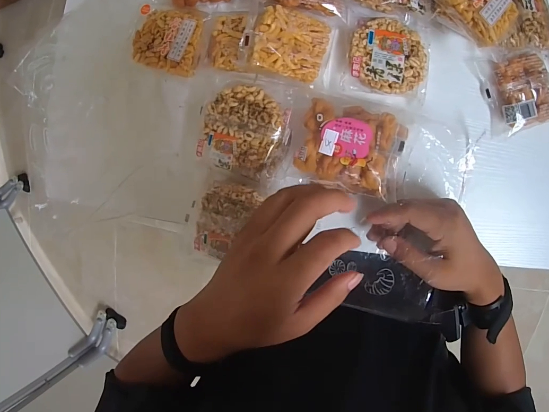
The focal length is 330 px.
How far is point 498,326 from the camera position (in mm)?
258

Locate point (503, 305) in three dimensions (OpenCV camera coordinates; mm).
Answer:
(234, 101, 260)

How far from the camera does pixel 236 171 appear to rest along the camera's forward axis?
30.3cm

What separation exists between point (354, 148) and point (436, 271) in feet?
0.43

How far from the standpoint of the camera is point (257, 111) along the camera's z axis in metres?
0.29

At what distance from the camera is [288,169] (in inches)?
11.73

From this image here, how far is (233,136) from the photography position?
0.972 ft

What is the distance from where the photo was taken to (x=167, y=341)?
0.854ft

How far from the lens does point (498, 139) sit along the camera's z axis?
284mm

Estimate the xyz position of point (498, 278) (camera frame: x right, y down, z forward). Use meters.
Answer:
(0.226, 0.073, 0.265)

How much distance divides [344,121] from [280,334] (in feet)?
0.59

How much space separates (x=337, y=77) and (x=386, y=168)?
0.11 meters

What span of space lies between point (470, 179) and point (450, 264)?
10.1 centimetres

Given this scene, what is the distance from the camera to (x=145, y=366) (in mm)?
312

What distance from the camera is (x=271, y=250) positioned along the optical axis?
20.6 cm

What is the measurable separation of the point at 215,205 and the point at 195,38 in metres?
0.17

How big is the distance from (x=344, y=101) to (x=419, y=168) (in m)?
0.10

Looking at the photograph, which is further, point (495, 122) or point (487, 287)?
point (495, 122)

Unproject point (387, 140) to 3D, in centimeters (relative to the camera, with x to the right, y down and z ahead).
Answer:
(10.2, -5.7, 27.5)
